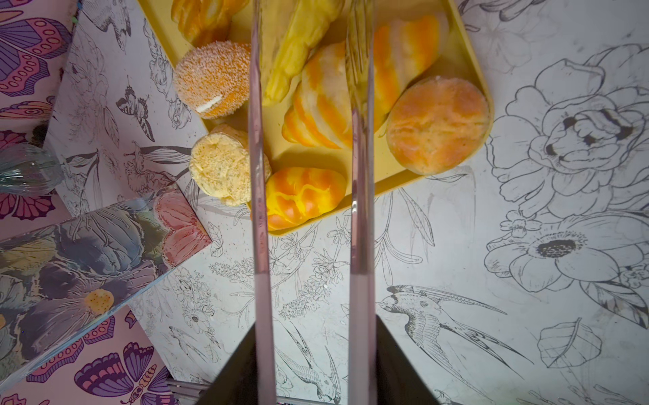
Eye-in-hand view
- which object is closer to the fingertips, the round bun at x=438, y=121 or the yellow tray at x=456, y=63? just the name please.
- The round bun
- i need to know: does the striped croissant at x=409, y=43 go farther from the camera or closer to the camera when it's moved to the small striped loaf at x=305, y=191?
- Farther
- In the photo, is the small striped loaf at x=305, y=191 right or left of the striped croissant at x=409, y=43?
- Left
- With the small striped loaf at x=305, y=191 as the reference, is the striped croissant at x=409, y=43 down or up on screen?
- Up
